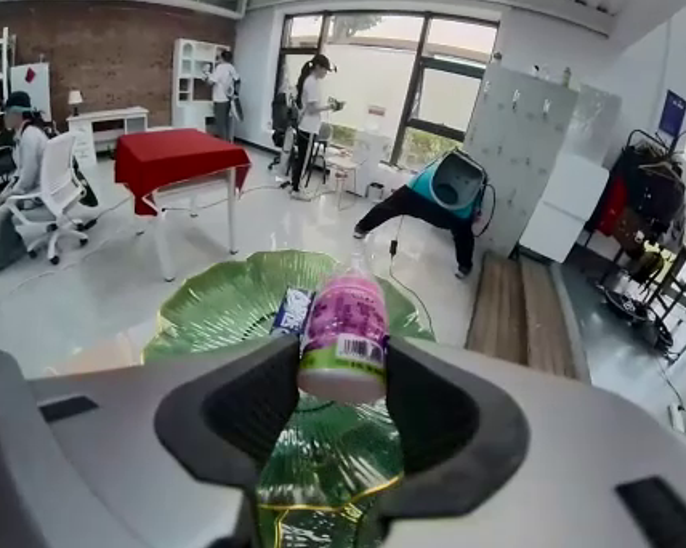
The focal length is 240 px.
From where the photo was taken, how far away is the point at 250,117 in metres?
3.85

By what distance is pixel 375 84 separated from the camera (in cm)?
273.7

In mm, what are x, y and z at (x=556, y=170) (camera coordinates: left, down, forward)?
(-1982, -849, 1649)

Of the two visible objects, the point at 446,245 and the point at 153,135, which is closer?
the point at 153,135

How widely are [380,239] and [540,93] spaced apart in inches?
81.60

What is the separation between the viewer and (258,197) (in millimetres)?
2527

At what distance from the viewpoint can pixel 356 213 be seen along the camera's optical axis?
2.66 metres

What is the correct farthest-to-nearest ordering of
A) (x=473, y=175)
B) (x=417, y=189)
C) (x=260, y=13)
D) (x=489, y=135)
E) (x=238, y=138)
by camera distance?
(x=238, y=138)
(x=260, y=13)
(x=489, y=135)
(x=417, y=189)
(x=473, y=175)

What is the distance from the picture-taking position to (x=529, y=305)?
61.07 inches

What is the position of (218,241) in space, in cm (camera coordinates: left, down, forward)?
(99.3, -23.5, 181.2)

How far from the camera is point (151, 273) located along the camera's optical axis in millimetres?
1403

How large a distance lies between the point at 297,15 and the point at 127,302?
4.79 meters

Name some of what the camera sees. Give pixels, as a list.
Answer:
- pink bottle (343, 335)
- blue packet (290, 310)

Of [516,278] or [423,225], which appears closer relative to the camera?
[516,278]

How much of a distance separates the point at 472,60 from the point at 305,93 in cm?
213.1

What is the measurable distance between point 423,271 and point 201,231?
75.30 inches

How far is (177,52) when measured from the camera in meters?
2.48

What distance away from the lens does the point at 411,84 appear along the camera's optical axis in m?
2.48
